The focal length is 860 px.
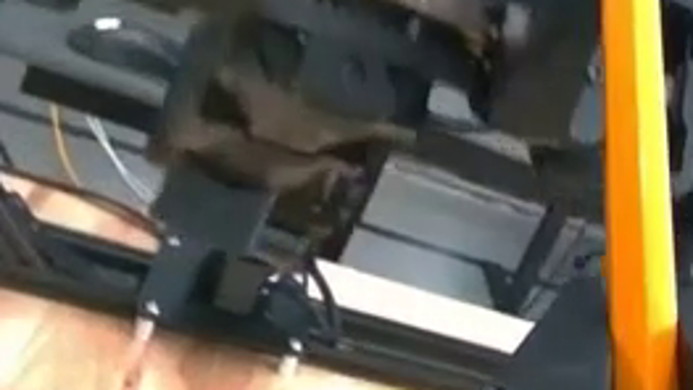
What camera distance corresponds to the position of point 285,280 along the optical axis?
0.751 meters

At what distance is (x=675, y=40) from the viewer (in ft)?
0.683

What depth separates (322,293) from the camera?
28.51 inches

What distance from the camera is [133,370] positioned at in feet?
2.082

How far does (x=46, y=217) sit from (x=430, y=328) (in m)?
0.336

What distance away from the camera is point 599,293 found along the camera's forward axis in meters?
0.094

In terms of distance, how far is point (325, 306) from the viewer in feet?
2.426

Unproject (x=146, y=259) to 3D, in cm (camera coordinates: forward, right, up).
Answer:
(72.8, -14.9, -5.0)

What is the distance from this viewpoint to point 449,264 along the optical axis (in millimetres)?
3114

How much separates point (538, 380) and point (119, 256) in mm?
668

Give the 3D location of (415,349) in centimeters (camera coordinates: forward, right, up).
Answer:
(75.8, 6.2, -13.4)

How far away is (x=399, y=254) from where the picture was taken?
3064mm

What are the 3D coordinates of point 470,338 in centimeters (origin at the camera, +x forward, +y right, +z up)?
(81.9, 11.9, -13.7)

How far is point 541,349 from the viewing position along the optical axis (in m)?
0.081
